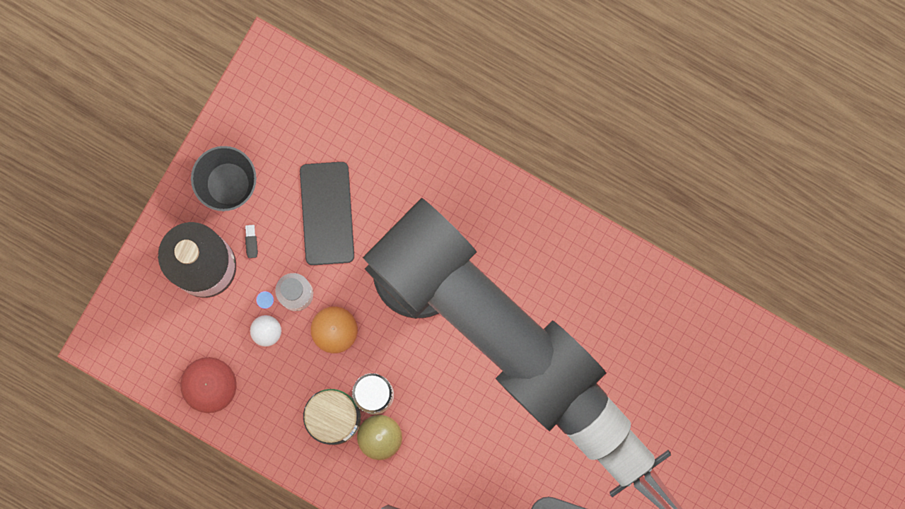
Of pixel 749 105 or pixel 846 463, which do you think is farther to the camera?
pixel 749 105

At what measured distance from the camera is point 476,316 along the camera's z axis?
159.68 inches

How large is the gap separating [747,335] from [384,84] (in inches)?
45.84

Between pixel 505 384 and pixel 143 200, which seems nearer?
pixel 505 384

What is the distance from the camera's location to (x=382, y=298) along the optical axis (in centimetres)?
454.1

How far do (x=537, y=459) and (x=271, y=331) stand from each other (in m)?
0.406

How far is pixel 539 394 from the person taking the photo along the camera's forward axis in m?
4.111

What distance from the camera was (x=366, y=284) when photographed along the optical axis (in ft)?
15.009

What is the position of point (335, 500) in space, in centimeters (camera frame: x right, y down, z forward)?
(-16.1, 33.8, 455.6)

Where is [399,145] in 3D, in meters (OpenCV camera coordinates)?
(-0.074, -0.150, 4.587)

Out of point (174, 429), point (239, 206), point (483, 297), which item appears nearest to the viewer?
point (483, 297)

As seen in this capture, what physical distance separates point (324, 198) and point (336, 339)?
0.204 m

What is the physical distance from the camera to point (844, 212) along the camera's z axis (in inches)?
217.18

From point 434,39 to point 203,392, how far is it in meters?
1.214

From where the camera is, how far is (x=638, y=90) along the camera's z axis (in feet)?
18.144

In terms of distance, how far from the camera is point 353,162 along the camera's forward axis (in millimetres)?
4586

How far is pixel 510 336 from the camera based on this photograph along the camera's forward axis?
4080 millimetres

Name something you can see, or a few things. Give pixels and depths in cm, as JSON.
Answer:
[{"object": "coin", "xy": [264, 300], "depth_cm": 457.2}]
